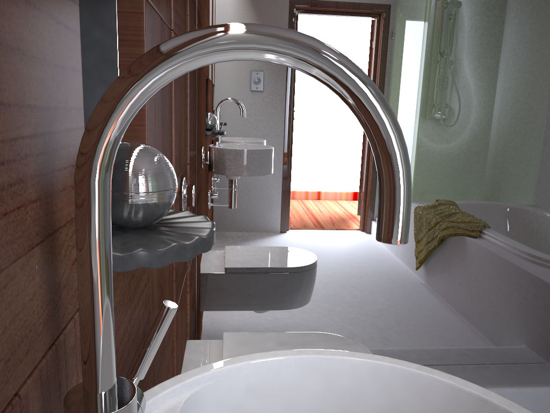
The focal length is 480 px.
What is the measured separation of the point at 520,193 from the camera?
1.79 meters

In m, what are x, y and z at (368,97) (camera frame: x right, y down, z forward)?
(0.05, -0.06, 0.25)

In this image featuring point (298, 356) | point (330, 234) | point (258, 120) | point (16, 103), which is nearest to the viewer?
point (16, 103)

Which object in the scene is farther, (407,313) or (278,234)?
(407,313)

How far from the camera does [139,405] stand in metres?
0.33

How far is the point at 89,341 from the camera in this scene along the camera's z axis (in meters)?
0.27

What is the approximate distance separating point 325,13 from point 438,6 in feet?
1.28

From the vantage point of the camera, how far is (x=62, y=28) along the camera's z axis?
0.35 meters

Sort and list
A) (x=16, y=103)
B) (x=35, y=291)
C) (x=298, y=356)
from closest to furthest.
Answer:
(x=16, y=103)
(x=35, y=291)
(x=298, y=356)

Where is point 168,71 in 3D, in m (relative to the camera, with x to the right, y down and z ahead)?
(-0.05, -0.07, 0.24)

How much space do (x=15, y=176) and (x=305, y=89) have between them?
1441mm

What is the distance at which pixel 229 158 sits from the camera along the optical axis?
166cm

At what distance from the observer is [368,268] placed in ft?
5.90

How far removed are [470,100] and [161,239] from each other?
1.50 meters

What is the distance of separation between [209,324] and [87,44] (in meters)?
1.29

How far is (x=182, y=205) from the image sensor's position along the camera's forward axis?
3.87ft

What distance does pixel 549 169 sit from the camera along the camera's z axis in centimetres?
179

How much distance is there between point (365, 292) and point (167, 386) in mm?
1458

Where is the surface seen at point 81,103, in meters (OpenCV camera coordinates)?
(-0.16, -0.08, 0.39)

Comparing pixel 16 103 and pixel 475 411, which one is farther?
pixel 475 411

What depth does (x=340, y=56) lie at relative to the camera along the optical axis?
252 mm

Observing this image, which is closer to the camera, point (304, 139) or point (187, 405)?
point (187, 405)

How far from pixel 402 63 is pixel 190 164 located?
2.69 ft
